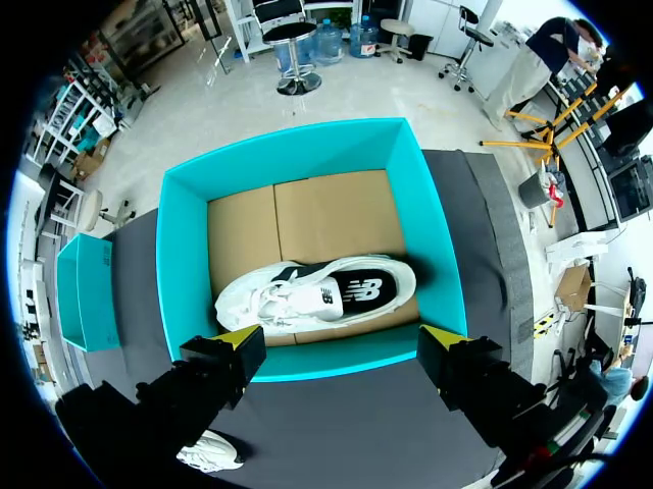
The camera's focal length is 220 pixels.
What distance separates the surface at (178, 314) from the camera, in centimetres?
22.5cm
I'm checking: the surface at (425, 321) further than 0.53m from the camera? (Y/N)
N
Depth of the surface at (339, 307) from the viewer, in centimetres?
24.8cm
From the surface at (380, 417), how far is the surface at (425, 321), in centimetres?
20.7cm
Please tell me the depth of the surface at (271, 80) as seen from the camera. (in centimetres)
140.9cm
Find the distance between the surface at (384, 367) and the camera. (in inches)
12.8in
